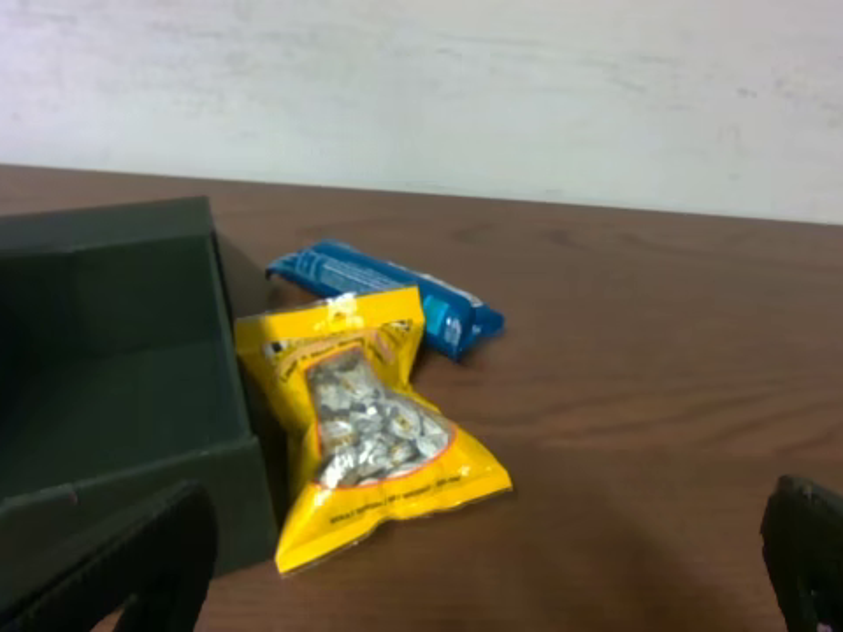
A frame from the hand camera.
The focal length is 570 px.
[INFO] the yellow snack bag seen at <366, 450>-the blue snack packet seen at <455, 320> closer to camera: the yellow snack bag
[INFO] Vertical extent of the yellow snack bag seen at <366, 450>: 0.045 m
